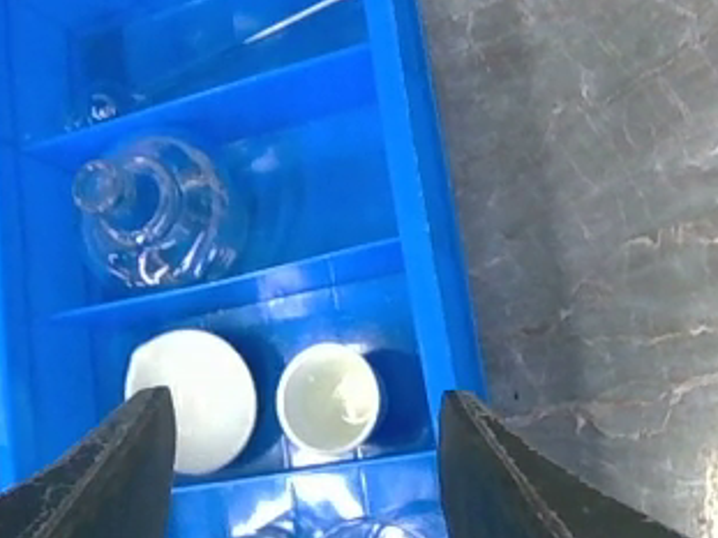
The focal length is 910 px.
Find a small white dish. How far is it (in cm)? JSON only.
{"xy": [190, 361], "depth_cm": 41.3}
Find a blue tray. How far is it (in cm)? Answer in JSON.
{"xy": [114, 19], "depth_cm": 47.0}
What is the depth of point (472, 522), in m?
0.115
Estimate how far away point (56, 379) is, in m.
0.408
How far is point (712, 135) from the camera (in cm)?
37.3
